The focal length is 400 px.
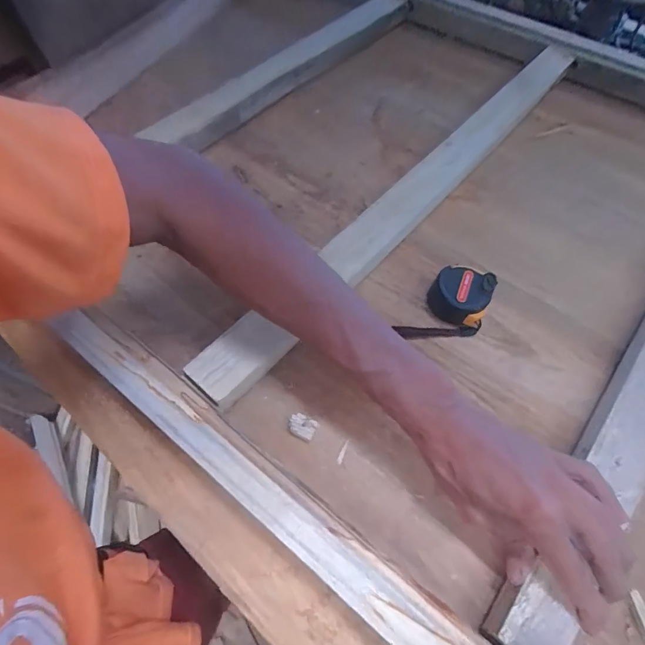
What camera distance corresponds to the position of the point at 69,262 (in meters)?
0.21

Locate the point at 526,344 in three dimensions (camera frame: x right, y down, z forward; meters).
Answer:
(0.208, 0.022, 0.405)

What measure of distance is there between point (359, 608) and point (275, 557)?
79 mm

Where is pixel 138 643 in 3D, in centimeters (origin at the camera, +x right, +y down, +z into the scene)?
(-15.5, 27.1, 33.6)

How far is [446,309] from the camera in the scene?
411 millimetres

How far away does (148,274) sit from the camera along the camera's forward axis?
1.455ft

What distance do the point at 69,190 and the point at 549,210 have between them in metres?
0.52

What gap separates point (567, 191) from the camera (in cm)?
51.3

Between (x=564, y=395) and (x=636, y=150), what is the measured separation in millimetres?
413

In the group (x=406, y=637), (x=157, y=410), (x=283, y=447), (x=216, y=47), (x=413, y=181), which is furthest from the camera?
(x=216, y=47)

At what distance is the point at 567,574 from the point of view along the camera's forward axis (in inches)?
9.67

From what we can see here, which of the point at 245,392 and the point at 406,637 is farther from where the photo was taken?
the point at 245,392

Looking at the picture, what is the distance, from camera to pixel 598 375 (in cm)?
38.3

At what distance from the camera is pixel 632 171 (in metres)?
0.53

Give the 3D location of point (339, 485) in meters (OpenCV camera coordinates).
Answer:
(0.015, 0.139, 0.340)

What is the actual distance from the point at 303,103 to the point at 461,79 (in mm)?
253

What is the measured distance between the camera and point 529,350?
40.1 cm

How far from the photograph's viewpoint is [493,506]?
263mm

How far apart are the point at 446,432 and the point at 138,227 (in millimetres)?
250

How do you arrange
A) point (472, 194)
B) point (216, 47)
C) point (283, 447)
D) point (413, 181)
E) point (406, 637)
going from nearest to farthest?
1. point (406, 637)
2. point (283, 447)
3. point (413, 181)
4. point (472, 194)
5. point (216, 47)

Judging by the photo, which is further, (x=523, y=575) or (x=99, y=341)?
(x=99, y=341)

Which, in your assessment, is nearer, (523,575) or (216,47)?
(523,575)

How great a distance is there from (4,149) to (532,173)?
559mm
